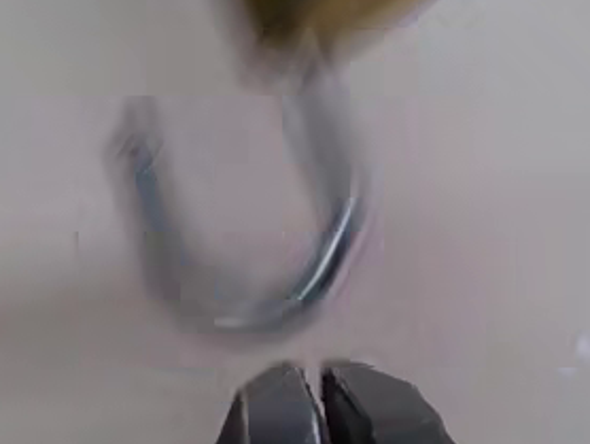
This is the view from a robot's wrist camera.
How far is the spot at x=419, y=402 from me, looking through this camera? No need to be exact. approx. 8 centimeters
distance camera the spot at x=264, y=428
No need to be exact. approx. 8 centimeters
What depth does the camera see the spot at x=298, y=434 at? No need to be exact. approx. 8 centimeters
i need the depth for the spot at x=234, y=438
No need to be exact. approx. 8 centimeters
